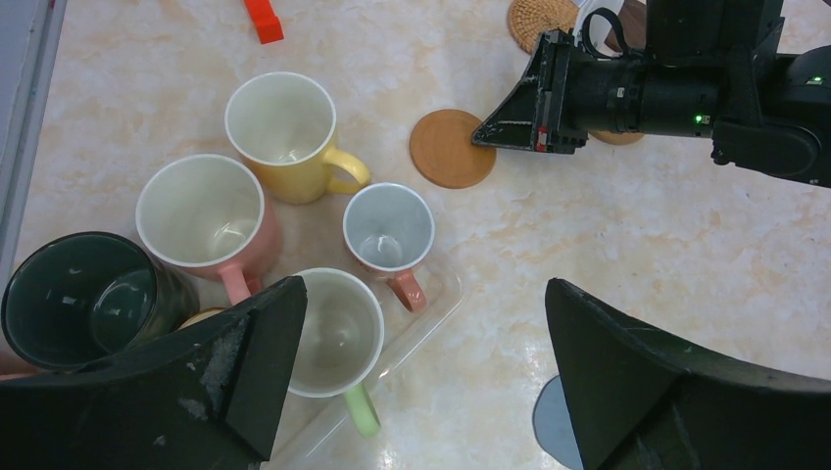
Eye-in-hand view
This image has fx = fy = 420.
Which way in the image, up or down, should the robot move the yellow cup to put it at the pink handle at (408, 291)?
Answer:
Down
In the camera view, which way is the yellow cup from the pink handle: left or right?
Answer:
Left
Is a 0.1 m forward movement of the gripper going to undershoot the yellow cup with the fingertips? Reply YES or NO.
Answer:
YES
